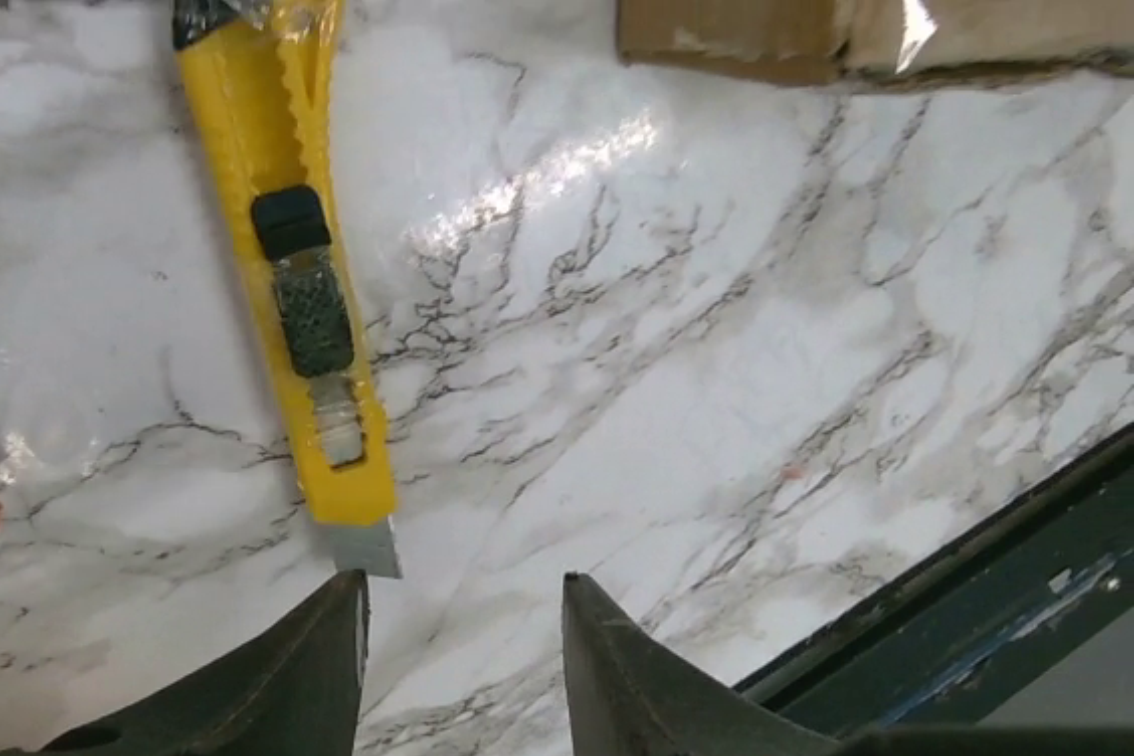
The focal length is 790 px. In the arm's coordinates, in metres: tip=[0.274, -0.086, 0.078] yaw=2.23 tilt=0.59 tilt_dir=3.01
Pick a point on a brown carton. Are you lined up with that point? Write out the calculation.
Brown carton: pixel (775, 39)
Spot straight below the gripper: (369, 469)
Gap right in the picture ≈ 0.068 m
Gap up in the picture ≈ 0.093 m
Picture right, in the arm's axes = (cos(yaw), sin(yaw)) = (cos(2.23), sin(2.23)) = (-0.612, 0.790)
Picture up, in the arm's axes = (-sin(yaw), cos(yaw)) = (-0.790, -0.612)
Move = gap right × picture right + gap up × picture up = 0.068 × (-0.612, 0.790) + 0.093 × (-0.790, -0.612) = (-0.115, -0.003) m
Target = tip + move = (0.274, -0.086) + (-0.115, -0.003) = (0.159, -0.089) m
Distance to move = √((-0.115)² + (-0.003)²) = 0.115 m
Lined up (within 0.02 m)? 0.115 ≥ 0.02, so no
